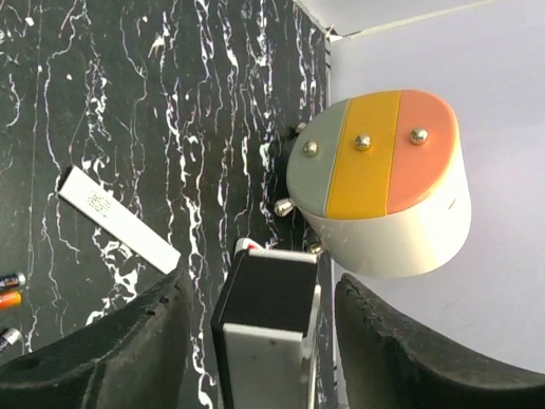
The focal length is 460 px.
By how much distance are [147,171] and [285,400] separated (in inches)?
14.83

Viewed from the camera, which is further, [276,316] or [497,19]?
[497,19]

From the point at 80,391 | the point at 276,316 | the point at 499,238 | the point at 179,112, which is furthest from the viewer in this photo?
the point at 499,238

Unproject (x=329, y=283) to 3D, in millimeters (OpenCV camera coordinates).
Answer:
(104, 146, 837)

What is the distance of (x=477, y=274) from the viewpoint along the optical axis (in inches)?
30.97

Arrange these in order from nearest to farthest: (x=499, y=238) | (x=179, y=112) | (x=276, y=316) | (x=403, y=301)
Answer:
(x=276, y=316)
(x=179, y=112)
(x=499, y=238)
(x=403, y=301)

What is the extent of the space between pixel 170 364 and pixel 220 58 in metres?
0.520

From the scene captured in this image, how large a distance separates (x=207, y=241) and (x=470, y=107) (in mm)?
569

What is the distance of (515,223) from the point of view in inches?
30.15

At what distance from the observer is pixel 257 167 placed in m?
0.645

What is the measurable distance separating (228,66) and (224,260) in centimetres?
25.2

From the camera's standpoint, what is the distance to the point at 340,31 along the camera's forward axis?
959mm

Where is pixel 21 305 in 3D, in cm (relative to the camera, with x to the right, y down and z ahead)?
(-18.5, 7.5, 33.0)

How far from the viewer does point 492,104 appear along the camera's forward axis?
811mm

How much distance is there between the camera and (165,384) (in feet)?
0.373

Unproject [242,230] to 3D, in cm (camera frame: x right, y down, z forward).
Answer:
(-4.0, 3.5, 59.8)

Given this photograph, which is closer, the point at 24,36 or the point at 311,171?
the point at 24,36

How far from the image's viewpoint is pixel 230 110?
0.598 m

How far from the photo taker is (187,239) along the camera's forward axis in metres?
0.499

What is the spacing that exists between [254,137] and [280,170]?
0.271 feet

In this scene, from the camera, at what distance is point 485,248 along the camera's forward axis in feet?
2.577

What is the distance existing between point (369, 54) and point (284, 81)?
297 millimetres

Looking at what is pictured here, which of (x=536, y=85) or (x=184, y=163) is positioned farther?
(x=536, y=85)
